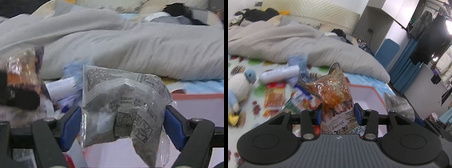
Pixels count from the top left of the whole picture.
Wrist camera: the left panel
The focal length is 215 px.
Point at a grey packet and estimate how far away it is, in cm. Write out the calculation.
Position in the image: (124, 108)
Edges: (81, 104), (162, 123)
Size in the image = sqrt((162 - 81)^2 + (123 - 104)^2) = 83 px
Actual size ≈ 5.2 cm
Distance from the camera = focal length * actual size / size in the image = 215 * 5.2 / 83 = 13.5 cm
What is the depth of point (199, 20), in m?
1.451
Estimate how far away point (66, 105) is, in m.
0.550
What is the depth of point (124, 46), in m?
0.788
